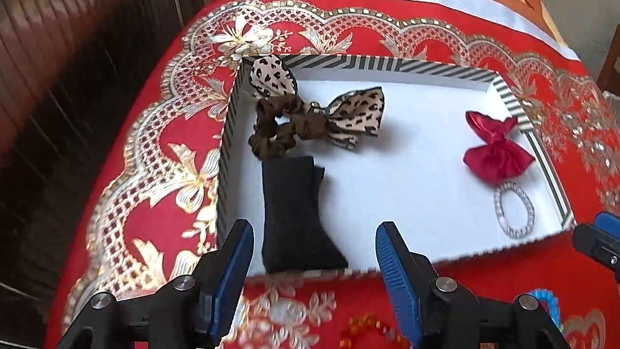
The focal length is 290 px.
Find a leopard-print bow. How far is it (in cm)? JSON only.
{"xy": [352, 114], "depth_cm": 27.1}
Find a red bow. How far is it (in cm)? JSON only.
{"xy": [495, 162], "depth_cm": 25.5}
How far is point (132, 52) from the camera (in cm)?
42.9
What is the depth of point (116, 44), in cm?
37.9
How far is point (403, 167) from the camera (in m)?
0.268
